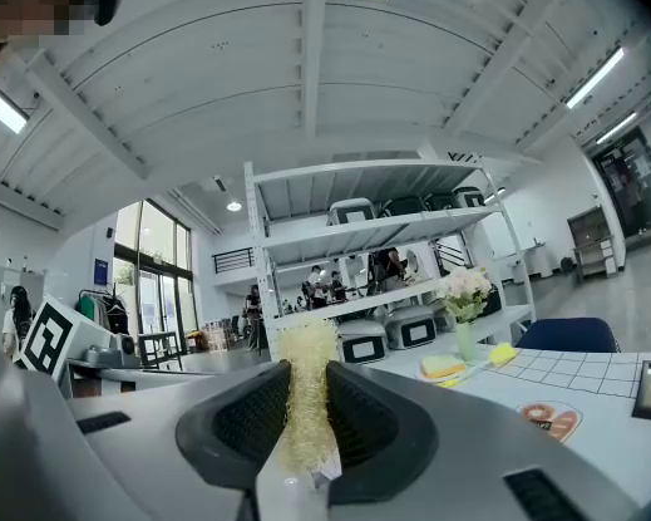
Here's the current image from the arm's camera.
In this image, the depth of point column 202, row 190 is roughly 183 inches.
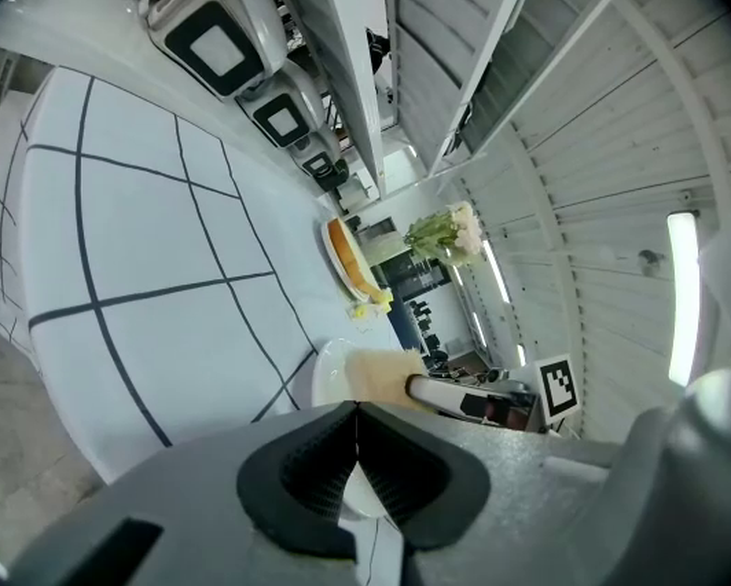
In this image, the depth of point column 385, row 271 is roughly 236 inches.
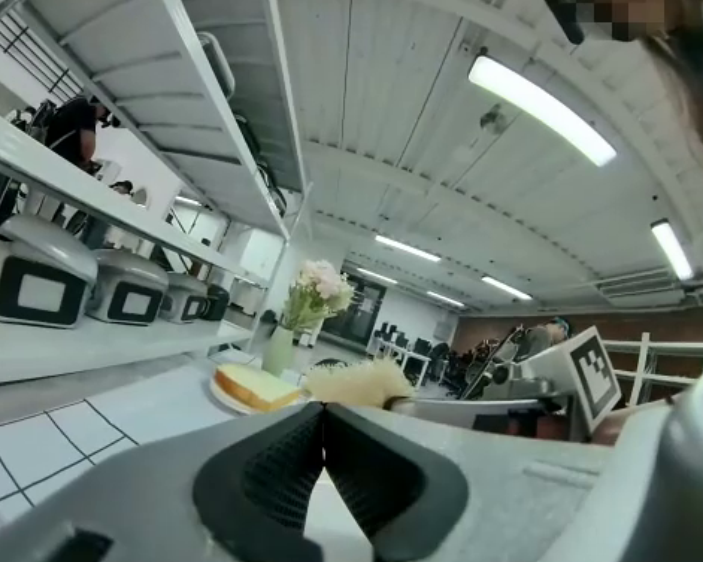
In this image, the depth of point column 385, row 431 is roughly 3 inches.
